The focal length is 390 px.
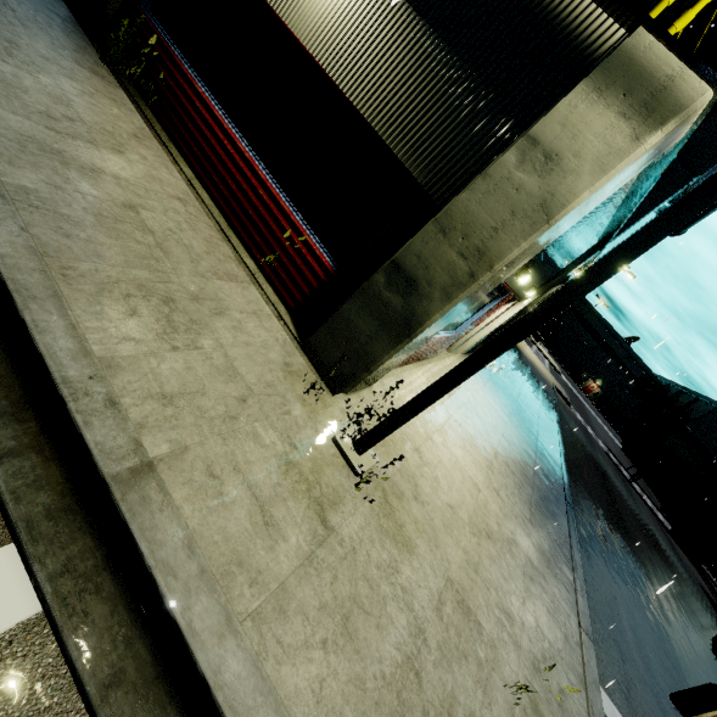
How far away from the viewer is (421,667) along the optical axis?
3382 mm

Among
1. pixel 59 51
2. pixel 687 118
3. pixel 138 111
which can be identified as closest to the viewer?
pixel 687 118

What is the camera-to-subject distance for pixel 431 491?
17.9 feet

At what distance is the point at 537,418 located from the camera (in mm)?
15751

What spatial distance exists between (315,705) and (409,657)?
1.12 metres

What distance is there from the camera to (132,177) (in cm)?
487

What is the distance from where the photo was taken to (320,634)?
9.47 feet

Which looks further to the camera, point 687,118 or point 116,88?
point 116,88

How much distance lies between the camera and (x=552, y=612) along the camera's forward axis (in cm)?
584

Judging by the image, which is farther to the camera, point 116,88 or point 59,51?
point 116,88

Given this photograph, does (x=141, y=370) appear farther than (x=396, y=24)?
No

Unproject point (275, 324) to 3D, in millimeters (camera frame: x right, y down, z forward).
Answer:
(-1094, -454, 5185)

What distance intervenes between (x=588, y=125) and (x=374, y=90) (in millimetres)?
2664

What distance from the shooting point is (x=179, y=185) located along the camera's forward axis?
5640mm

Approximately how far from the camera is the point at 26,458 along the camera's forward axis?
2.42m

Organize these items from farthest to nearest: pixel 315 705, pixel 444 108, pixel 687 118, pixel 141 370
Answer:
1. pixel 444 108
2. pixel 687 118
3. pixel 141 370
4. pixel 315 705

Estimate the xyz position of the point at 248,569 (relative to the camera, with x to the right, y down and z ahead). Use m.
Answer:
(-0.78, 1.50, 2.80)

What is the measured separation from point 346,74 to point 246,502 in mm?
5395

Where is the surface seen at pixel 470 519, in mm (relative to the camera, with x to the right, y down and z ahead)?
(1676, 2396, 5803)

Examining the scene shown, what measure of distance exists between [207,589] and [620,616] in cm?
1041

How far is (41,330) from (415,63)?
4.94m

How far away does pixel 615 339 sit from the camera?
71.9 m

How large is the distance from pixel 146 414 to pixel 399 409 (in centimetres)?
243
